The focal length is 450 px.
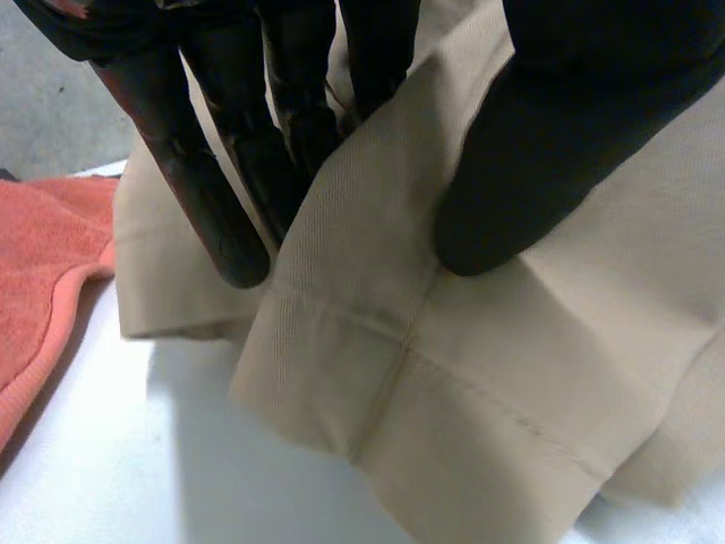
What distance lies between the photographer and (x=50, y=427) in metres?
0.16

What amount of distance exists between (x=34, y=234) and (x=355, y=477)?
0.29 metres

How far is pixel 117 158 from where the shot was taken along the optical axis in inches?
24.00

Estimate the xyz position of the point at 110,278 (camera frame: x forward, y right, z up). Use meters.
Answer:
(0.256, -0.147, -0.001)

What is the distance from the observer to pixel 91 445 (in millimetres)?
152

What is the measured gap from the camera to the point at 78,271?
0.24 m

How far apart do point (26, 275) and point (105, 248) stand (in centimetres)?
4.8

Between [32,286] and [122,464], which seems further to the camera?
[32,286]

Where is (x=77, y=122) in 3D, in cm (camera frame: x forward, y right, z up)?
(57.5, -37.3, 20.0)

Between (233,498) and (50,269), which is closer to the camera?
(233,498)

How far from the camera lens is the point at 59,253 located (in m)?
0.28

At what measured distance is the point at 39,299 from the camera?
231 millimetres

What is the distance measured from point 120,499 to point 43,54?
0.61 metres

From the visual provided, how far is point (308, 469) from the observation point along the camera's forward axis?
13.3 centimetres

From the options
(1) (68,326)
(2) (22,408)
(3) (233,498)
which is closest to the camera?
(3) (233,498)

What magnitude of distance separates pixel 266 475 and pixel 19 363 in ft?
0.45

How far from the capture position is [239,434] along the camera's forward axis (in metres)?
0.15

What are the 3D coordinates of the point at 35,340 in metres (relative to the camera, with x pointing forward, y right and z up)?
(0.205, -0.152, -0.030)

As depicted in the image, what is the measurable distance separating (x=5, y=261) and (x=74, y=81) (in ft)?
1.27

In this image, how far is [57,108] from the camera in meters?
0.56

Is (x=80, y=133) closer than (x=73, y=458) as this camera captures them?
No

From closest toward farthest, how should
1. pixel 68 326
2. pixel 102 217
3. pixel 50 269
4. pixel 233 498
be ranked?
pixel 233 498
pixel 68 326
pixel 50 269
pixel 102 217

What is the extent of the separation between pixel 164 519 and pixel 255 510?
2.7 centimetres
